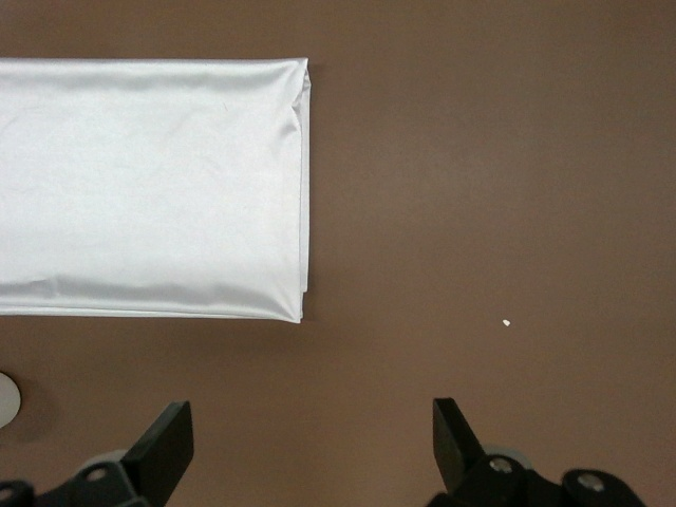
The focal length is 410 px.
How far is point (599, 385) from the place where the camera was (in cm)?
57.1

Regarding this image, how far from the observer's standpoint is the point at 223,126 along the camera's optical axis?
55.0 centimetres

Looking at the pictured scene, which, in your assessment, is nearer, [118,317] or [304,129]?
[304,129]

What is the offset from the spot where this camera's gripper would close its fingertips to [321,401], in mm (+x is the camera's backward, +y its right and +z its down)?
(-423, -16, 151)

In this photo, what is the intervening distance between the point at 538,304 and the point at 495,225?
0.126 metres

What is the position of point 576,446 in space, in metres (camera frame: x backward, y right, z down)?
(-0.580, 0.338, 0.274)

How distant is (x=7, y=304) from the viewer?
57.5 cm

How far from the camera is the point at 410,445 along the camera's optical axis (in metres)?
0.589

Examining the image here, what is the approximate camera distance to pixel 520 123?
54.2 centimetres

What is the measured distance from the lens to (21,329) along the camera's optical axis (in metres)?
0.592

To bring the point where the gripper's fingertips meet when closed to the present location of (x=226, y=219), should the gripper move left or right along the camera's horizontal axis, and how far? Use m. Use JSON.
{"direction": "left", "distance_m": 0.145}

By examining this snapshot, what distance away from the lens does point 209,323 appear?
0.582m

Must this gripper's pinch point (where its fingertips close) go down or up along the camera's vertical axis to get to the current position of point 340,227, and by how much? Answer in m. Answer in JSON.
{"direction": "up", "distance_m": 0.098}

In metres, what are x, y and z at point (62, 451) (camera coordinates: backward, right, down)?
(-0.608, -0.417, 0.295)

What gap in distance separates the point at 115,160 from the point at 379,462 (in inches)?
22.38

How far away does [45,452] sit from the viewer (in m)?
0.609

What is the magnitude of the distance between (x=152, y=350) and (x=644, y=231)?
70.7 cm

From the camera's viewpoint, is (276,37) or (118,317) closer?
(276,37)

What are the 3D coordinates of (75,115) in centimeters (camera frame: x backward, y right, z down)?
(-55.5, -36.3, -19.2)

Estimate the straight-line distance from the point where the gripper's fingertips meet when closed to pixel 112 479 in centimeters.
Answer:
7.8

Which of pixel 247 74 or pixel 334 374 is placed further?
pixel 334 374

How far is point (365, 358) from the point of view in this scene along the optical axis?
57.9 centimetres

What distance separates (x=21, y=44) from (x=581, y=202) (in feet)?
2.596

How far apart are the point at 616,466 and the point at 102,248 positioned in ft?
2.597

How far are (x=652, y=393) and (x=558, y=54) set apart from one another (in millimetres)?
485
